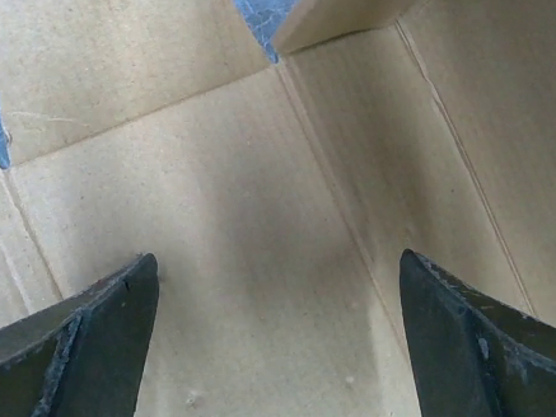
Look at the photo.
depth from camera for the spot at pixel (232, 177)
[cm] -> Measured from the camera, the spot at pixel (232, 177) is 16.2 cm away.
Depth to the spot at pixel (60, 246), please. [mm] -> The camera is separated from the spot at pixel (60, 246) by 151 mm.
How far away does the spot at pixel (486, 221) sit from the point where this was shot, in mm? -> The estimated depth of the spot at pixel (486, 221) from the camera is 177 mm.
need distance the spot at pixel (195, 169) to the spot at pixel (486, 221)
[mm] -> Measured in 3D, the distance from the spot at pixel (195, 169) to the spot at pixel (486, 221) is 104 mm.
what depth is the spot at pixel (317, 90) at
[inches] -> The spot at pixel (317, 90) appears at a camera distance of 6.7 in.
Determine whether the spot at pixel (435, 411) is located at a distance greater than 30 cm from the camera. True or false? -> false
